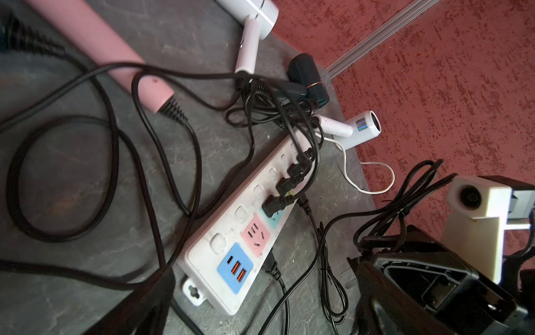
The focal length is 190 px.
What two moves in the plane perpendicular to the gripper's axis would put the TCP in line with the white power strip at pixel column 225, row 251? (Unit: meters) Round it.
left 0.04 meters, down 0.07 meters
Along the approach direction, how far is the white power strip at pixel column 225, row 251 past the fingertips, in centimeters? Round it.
~7 centimeters
